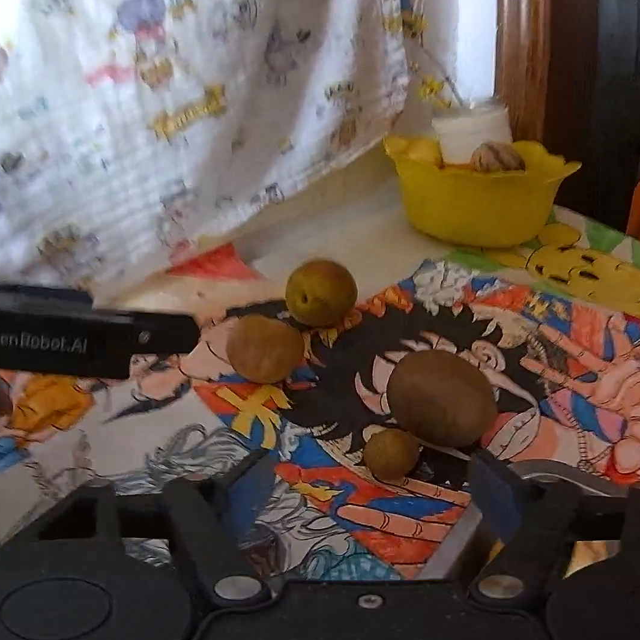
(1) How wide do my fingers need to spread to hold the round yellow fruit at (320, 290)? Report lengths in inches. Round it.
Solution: 2 in
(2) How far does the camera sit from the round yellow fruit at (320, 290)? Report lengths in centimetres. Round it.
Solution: 32 cm
